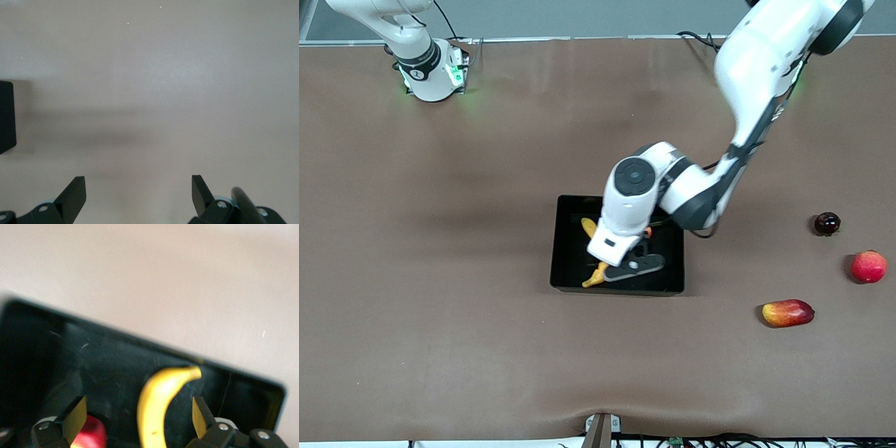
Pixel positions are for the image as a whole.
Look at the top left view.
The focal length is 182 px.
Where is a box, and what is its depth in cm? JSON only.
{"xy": [5, 117], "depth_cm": 56.2}
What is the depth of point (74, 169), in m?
0.64
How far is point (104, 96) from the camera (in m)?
0.61
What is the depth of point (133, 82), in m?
0.60
